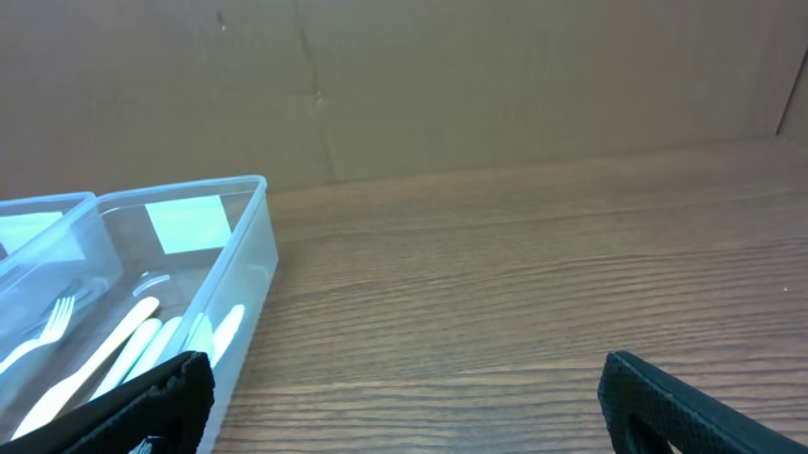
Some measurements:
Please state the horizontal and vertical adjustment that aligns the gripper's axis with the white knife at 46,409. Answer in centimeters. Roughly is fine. Move the gripper 27 cm left and 18 cm down.
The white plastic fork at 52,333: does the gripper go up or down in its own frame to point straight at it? It's down.
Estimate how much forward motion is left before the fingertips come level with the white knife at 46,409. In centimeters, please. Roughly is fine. 15 cm forward.
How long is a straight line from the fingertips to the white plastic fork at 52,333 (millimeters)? Close to 437 mm.
